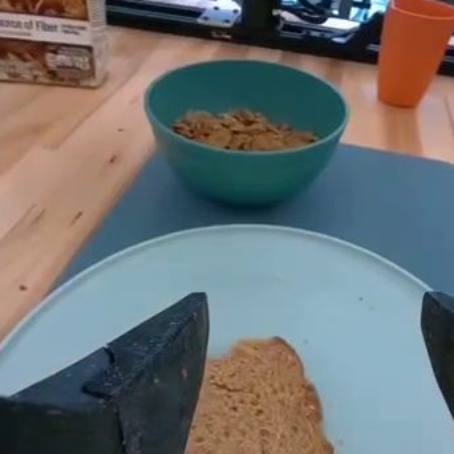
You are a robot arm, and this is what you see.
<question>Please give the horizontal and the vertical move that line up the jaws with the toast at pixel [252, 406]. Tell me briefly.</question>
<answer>Slide 2.2 cm to the left and 8.7 cm down.</answer>
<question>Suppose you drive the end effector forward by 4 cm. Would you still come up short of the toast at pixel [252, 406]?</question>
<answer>yes</answer>
